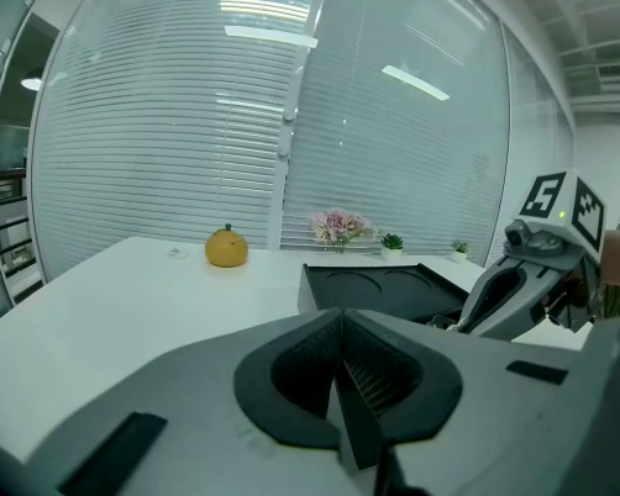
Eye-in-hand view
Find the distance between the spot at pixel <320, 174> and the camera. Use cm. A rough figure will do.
51

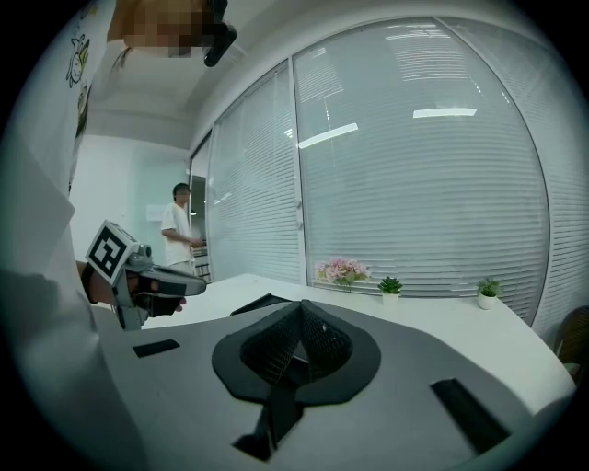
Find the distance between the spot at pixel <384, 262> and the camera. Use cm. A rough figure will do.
44

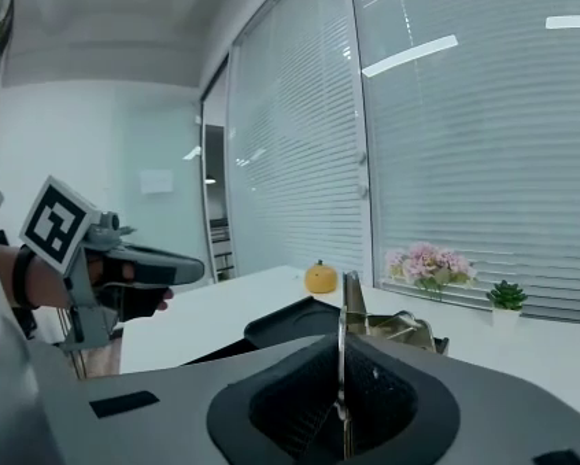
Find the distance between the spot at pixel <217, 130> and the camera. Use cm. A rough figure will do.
219

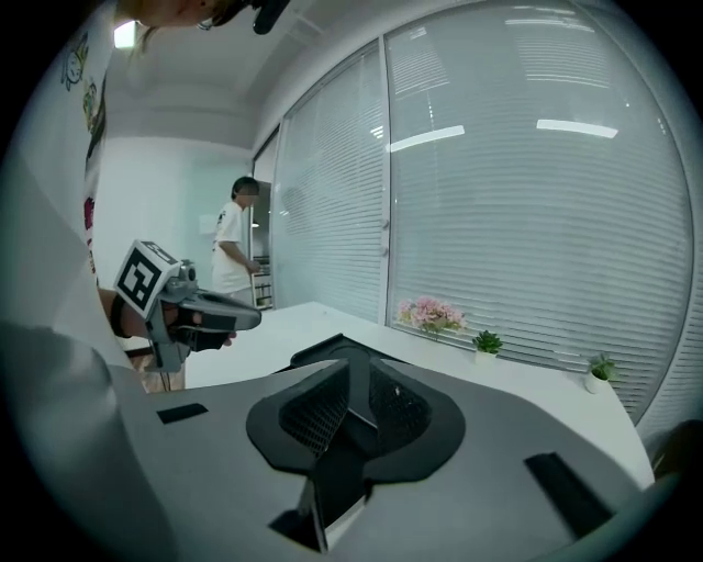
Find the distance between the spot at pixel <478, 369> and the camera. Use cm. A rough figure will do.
33

